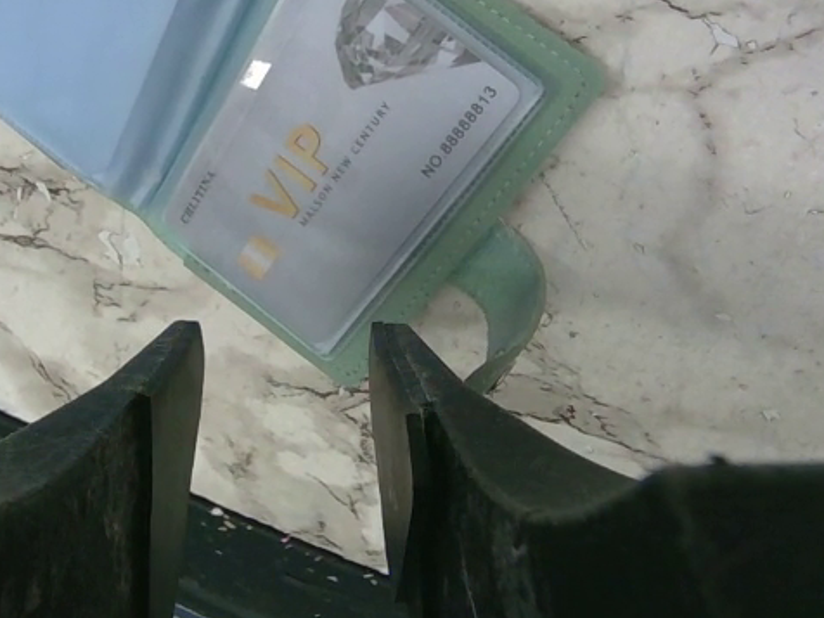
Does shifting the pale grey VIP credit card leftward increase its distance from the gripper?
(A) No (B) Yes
A
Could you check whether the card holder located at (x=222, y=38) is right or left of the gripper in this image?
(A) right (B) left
B
